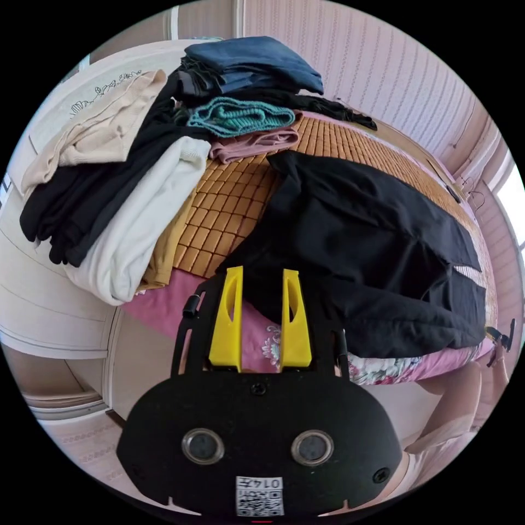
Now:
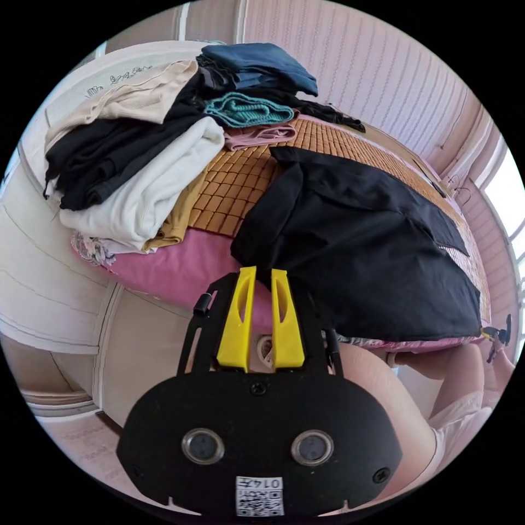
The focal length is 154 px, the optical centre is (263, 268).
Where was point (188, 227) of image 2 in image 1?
[174, 268]
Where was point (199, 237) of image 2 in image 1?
[185, 280]
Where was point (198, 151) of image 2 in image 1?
[173, 184]
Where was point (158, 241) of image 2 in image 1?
[145, 286]
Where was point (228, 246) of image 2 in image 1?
hidden
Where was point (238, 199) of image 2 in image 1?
[226, 233]
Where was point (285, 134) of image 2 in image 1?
[286, 139]
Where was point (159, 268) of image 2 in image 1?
[149, 310]
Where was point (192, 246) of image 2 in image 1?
[177, 291]
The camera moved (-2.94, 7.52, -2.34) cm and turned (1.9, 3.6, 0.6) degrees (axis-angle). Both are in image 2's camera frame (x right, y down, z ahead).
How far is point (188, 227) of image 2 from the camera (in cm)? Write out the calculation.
Match in image 1: (174, 268)
Lens distortion: too large to triangulate
Depth ≈ 23.1 cm
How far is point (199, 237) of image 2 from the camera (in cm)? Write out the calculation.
Match in image 1: (185, 280)
Lens distortion: too large to triangulate
Depth ≈ 22.6 cm
